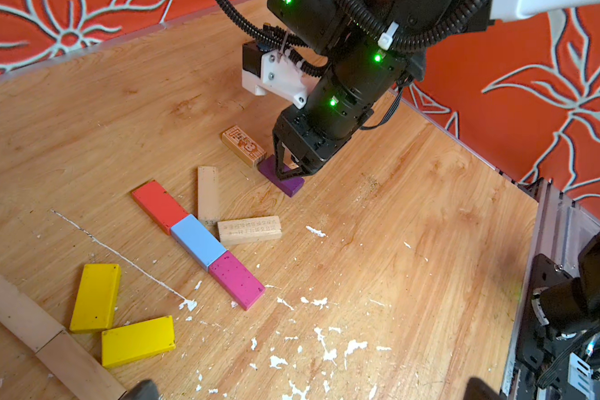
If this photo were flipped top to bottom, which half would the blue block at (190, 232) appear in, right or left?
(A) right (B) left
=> (B)
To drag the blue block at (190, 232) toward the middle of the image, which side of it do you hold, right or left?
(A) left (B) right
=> (B)
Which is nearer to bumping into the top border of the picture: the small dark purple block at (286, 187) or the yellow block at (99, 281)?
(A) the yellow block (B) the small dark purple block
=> (B)
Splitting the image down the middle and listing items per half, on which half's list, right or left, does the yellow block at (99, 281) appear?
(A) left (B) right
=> (A)
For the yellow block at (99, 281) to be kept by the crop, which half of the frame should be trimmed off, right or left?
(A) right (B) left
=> (A)
